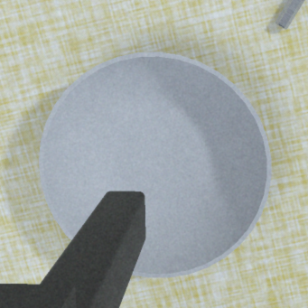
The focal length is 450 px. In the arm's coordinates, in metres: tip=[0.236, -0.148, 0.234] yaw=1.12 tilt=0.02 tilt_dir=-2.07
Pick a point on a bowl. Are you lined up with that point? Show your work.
Bowl: pixel (161, 154)
Going straight down, the gripper lands at: (245, 112)
Error right in the image ≈ -0.061 m
Error up in the image ≈ -0.037 m
Image right, in the arm's axes = (cos(yaw), sin(yaw)) = (cos(1.12), sin(1.12)) = (0.436, 0.900)
Image up, in the arm's axes = (-sin(yaw), cos(yaw)) = (-0.900, 0.436)
Move = error right · image right + error up · image up = -0.061 · (0.436, 0.900) + (-0.037) · (-0.900, 0.436) = (0.007, -0.071) m
New position = tip + move = (0.236, -0.148) + (0.007, -0.071) = (0.243, -0.219) m
Distance to move = √(0.007² + (-0.071)²) = 0.071 m
Lined up (within 0.02 m)? 0.071 ≥ 0.02, so no
